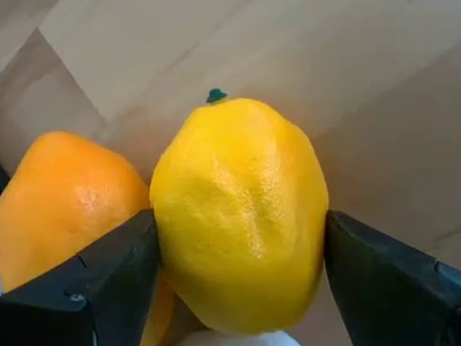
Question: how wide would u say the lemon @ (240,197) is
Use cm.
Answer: 4.4 cm

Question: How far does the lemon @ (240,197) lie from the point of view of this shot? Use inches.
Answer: 3.5 in

